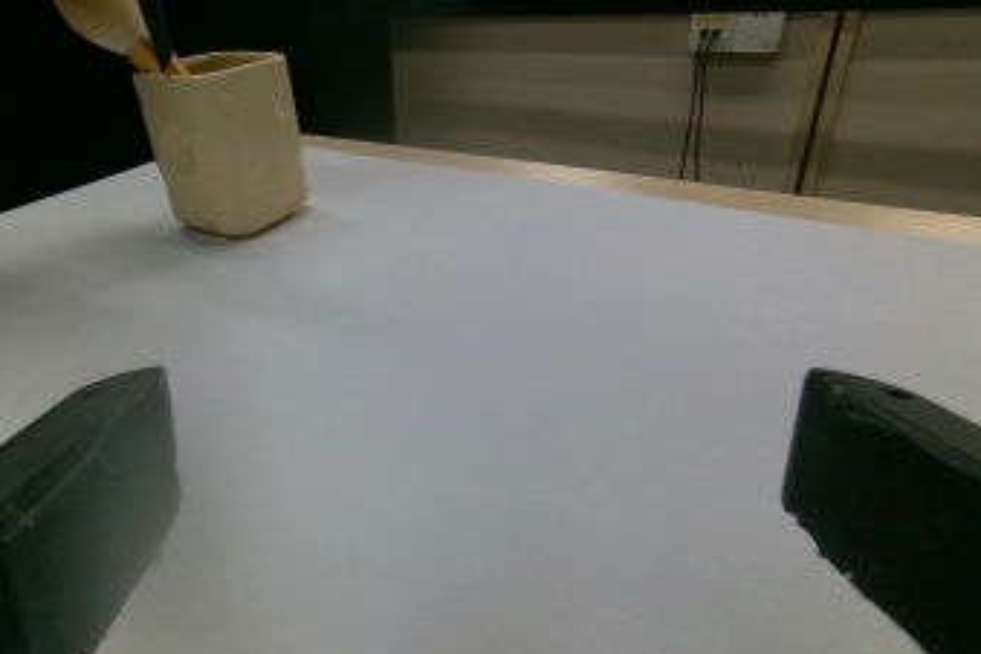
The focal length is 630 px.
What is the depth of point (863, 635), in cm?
16.5
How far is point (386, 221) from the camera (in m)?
0.442
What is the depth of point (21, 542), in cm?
5.7
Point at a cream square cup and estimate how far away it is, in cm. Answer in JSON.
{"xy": [215, 108], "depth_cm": 38.6}
